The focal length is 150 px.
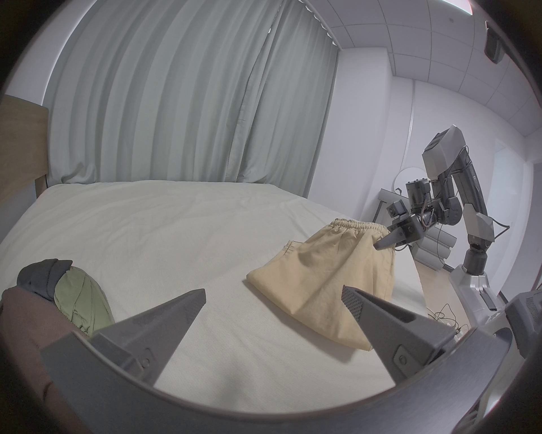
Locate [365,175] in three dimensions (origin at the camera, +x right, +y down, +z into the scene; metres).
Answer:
(1.309, -0.578, 1.772)

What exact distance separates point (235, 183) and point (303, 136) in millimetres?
1085

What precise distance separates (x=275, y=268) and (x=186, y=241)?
24.2 centimetres

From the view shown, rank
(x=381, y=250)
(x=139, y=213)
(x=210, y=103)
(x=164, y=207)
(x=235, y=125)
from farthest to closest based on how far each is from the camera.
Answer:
(x=235, y=125) > (x=210, y=103) > (x=164, y=207) > (x=139, y=213) > (x=381, y=250)

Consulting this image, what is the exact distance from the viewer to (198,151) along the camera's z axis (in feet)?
3.276

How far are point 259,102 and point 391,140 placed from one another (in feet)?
6.838

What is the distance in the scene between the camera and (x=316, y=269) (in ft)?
0.885

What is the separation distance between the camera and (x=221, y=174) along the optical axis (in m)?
1.235

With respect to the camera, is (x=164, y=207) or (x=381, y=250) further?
(x=164, y=207)

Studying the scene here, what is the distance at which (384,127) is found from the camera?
161.6 cm

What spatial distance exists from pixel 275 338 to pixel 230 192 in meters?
0.862

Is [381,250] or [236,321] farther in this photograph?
[381,250]

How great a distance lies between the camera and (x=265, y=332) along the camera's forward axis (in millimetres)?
194

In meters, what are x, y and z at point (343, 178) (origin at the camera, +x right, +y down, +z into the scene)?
(1.032, -0.554, 1.918)

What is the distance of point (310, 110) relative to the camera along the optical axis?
5.086 ft

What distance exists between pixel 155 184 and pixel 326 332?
102.4 cm

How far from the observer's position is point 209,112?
0.900 m

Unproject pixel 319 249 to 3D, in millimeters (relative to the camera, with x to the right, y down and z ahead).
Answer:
(102, 68, 293)

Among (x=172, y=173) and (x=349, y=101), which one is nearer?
(x=172, y=173)

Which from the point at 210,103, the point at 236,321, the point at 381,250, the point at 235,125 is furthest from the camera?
the point at 235,125

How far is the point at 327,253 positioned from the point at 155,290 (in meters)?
0.330

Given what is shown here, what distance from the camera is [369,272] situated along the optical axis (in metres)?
0.213

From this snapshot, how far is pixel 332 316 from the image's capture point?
0.612ft
